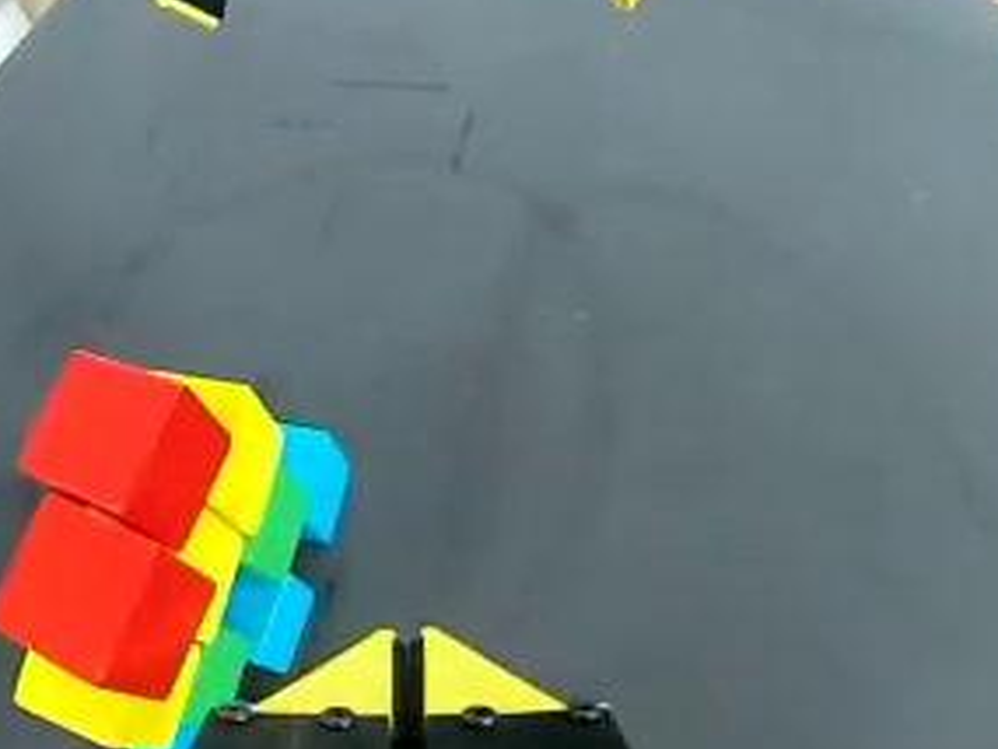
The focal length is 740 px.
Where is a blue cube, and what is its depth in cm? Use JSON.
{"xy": [313, 449], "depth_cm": 23.2}
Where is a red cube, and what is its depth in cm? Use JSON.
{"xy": [127, 439], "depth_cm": 14.2}
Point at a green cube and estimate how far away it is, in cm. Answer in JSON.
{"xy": [274, 544], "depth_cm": 20.2}
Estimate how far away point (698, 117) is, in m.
0.319
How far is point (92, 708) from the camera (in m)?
0.140
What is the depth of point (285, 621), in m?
0.216
